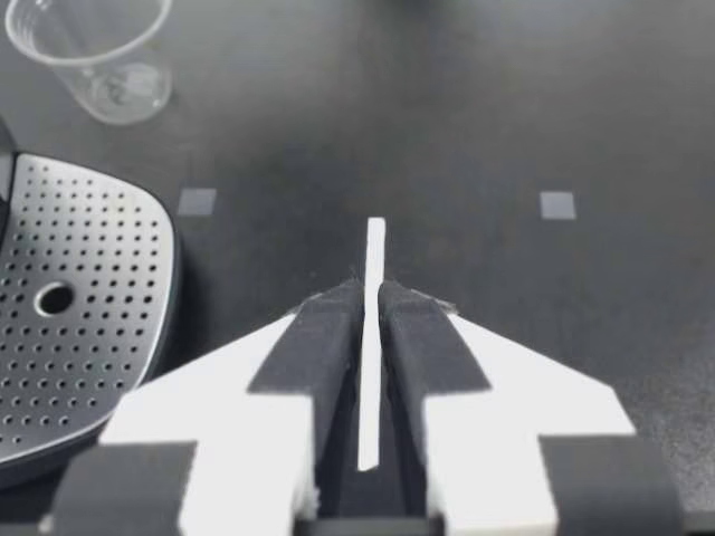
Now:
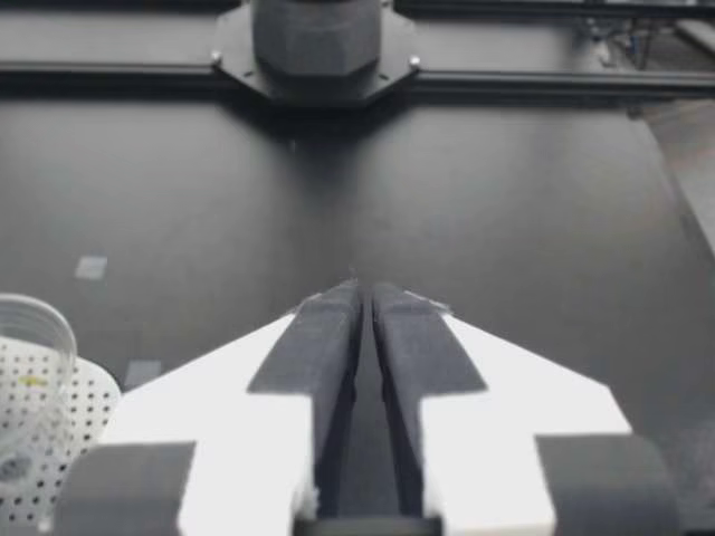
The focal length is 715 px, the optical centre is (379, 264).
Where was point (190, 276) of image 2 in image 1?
[248, 96]
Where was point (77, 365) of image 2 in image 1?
[124, 191]
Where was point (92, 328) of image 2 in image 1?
[142, 152]
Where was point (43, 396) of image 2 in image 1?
[88, 224]
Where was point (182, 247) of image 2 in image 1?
[240, 62]
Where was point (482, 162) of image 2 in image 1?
out of view
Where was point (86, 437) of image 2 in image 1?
[134, 269]
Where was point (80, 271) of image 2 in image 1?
[129, 89]
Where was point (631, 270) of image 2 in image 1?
out of view
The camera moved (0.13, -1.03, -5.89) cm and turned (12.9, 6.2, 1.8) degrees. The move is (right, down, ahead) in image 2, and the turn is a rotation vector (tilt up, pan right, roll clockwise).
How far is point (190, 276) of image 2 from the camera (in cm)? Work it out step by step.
Same point in image 1: (248, 96)
Lens distortion: small
Corrected for the turn = (248, 96) rotated by (-12.9, -6.2, -1.8) degrees = (168, 263)
Disparity in x = 168 - 190 = -22 px
Pixels from centre = 168 - 379 = -211 px
Depth = (focal length * move right - pixels from centre * move ahead) / disparity = (715 * 0.13 - (-211) * (-5.89)) / (-22) = (92.95 - 1242.79) / (-22) = -1149.84 / (-22) = 52.3 cm
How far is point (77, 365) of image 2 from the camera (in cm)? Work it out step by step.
Same point in image 1: (124, 191)
Lens distortion: small
Corrected for the turn = (124, 191) rotated by (-12.9, -6.2, -1.8) degrees = (32, 363)
Disparity in x = 32 - 77 = -45 px
Pixels from centre = 32 - 379 = -347 px
Depth = (focal length * move right - pixels from centre * move ahead) / disparity = (715 * 0.13 - (-347) * (-5.89)) / (-45) = (92.95 - 2043.83) / (-45) = -1950.88 / (-45) = 43.4 cm
